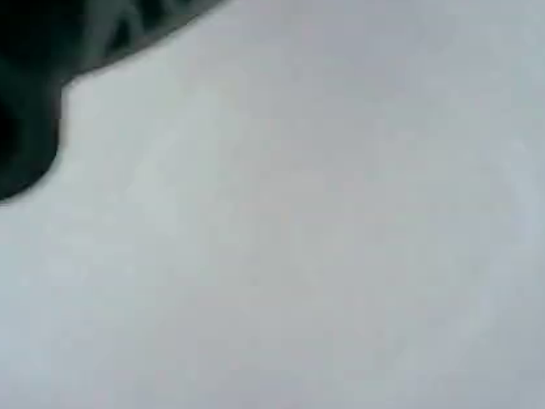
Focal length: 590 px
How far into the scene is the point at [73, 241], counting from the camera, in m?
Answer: 0.201m
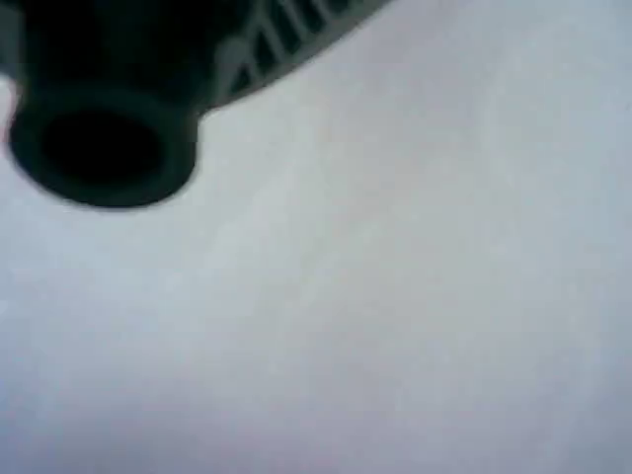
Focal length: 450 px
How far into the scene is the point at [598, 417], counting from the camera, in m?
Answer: 0.235m
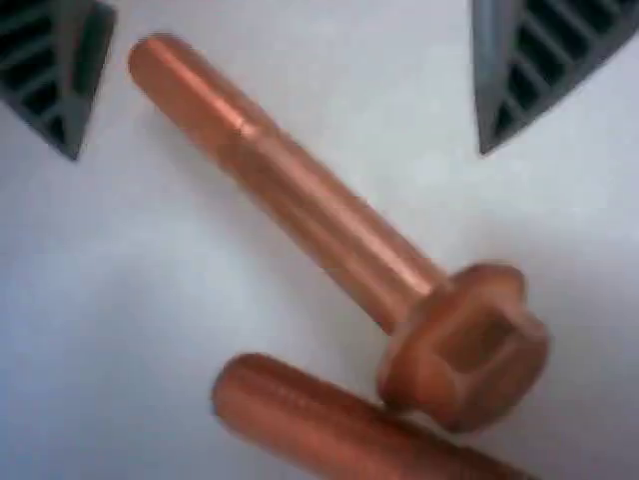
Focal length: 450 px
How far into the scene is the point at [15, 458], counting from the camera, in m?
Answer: 0.170m
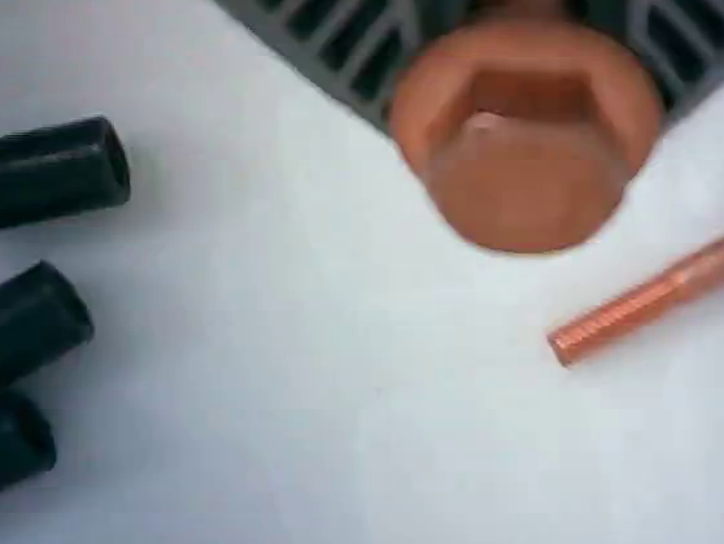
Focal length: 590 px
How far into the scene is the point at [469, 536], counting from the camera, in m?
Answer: 0.267m
